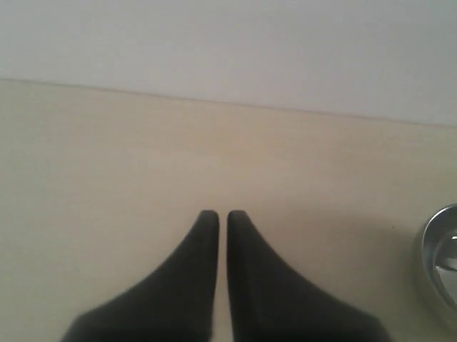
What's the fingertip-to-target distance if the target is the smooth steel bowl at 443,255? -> 32.3 centimeters
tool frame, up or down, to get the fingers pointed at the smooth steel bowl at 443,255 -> down
